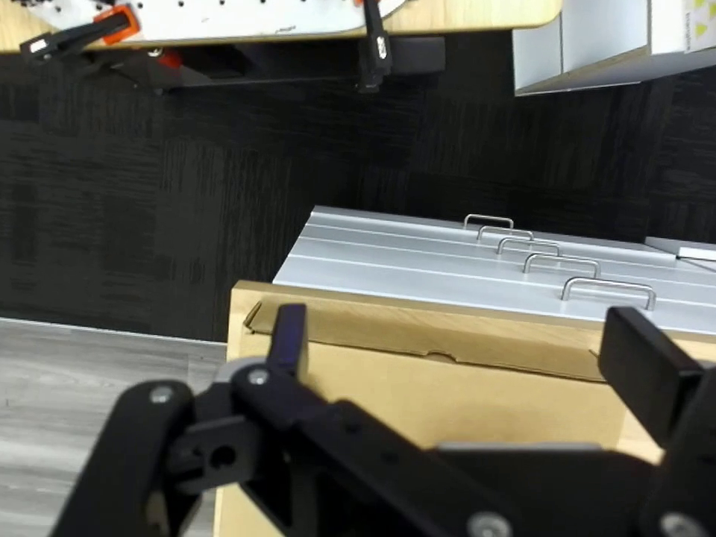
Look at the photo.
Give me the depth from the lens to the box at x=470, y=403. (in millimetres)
445 mm.
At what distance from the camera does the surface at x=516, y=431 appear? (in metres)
0.451 m.
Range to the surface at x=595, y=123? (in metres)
1.347 m.
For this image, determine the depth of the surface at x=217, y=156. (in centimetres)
134.6 cm.
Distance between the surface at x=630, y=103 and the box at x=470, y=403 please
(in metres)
1.177 m.
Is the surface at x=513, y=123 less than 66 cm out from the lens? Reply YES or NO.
NO.
